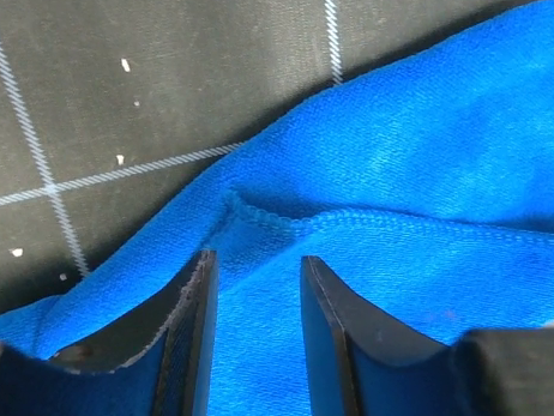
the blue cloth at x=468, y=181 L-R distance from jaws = 8.2 centimeters right.
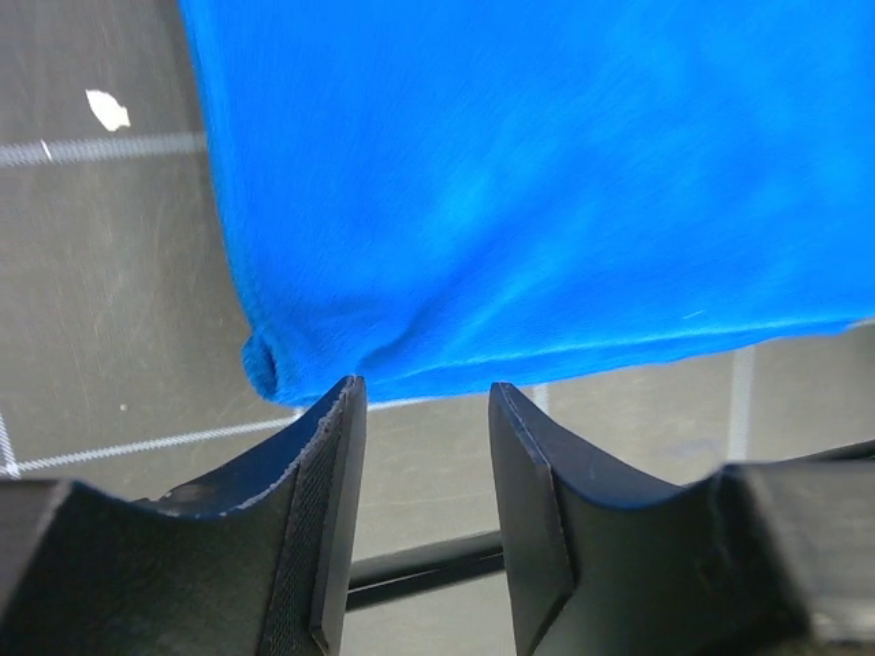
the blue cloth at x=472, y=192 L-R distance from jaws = 1.6 centimeters right.
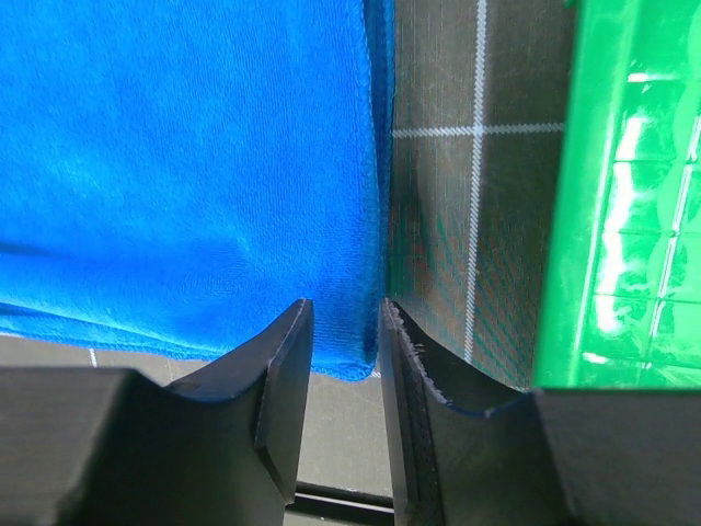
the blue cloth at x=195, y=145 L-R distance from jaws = 6.5 centimeters left.
